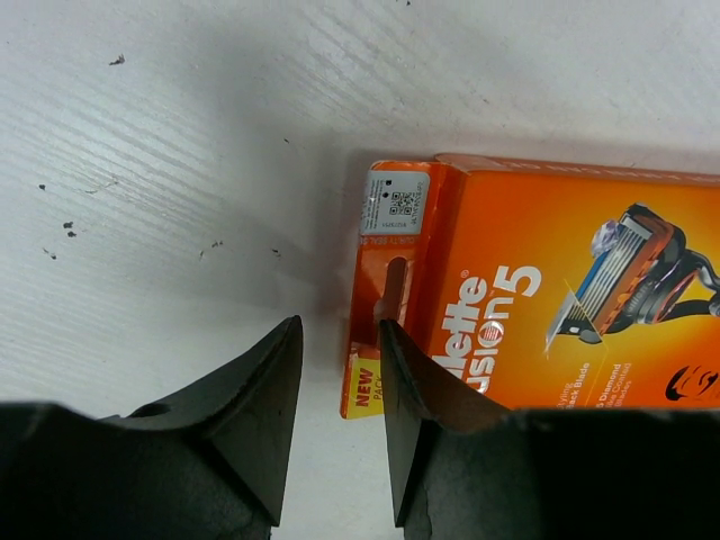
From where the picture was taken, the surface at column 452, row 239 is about 0.13 m away.
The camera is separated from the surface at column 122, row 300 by 0.14 m.
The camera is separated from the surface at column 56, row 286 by 0.14 m.
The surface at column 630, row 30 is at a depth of 0.14 m.
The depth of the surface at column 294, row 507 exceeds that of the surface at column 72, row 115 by 0.10 m.
